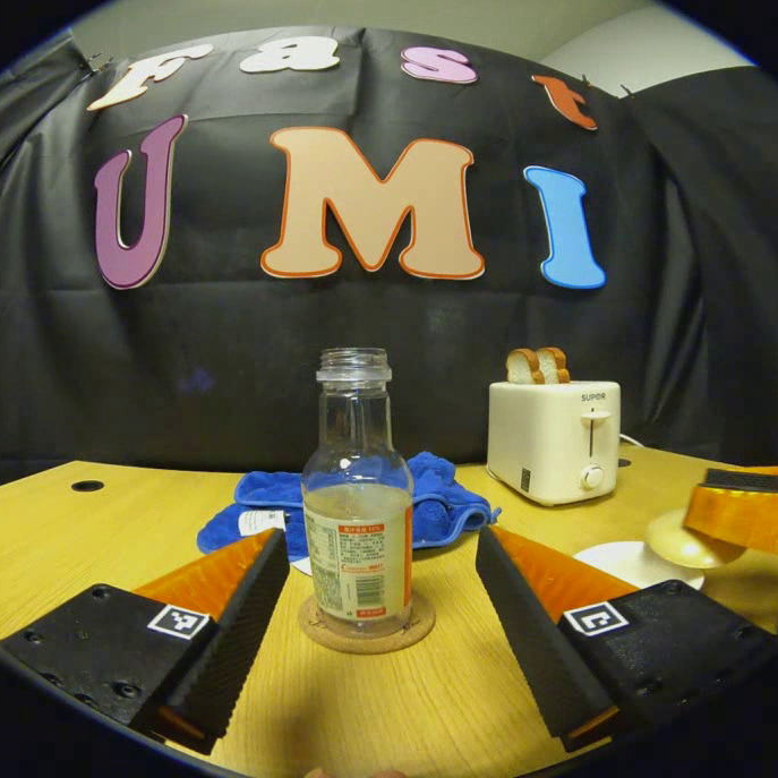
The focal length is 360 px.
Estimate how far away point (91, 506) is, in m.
0.308
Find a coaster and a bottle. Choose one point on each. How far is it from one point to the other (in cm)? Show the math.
Coaster: at (389, 643), depth ≈ 15.3 cm
Bottle: at (353, 476), depth ≈ 15.9 cm
Offset across the image ≈ 12.2 cm
Depth offset = 15.9 − 15.3 = 0.6 cm
Total distance = √(offset across the image² + depth offset²) = √(12.2² + 0.6²) = 12.2 cm
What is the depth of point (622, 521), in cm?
28.3
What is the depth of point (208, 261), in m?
0.469
